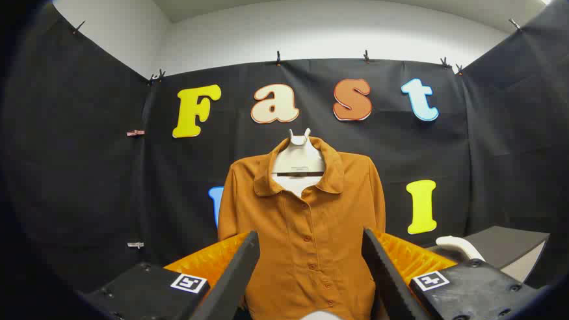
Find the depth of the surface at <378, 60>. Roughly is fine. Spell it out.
one hundred three centimetres
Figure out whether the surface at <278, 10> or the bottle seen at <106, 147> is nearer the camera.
not in this picture
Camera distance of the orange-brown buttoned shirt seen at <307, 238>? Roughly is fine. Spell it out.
forty-nine centimetres
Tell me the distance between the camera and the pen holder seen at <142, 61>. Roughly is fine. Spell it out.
not in the image
